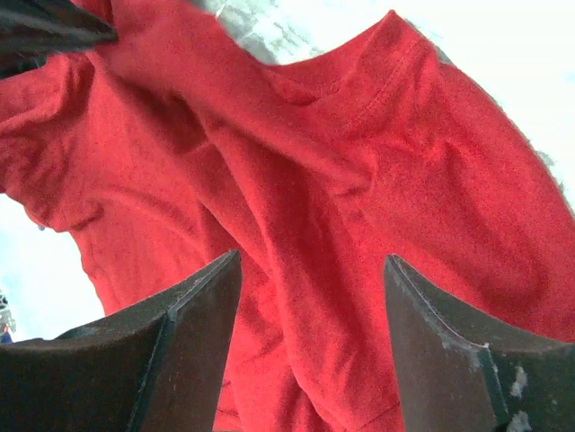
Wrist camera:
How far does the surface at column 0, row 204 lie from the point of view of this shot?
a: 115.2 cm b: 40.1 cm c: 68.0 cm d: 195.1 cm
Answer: c
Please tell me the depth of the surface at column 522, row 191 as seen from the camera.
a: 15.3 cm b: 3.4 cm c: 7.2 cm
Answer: a
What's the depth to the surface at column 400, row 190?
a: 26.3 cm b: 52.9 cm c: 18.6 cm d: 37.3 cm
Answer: c
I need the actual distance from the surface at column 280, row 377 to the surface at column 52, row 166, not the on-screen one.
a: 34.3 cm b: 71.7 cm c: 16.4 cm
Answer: a
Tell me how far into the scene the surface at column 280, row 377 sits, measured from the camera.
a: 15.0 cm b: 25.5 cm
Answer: b
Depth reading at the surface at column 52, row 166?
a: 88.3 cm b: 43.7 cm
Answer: b
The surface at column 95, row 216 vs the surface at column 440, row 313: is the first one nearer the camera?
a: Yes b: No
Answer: b
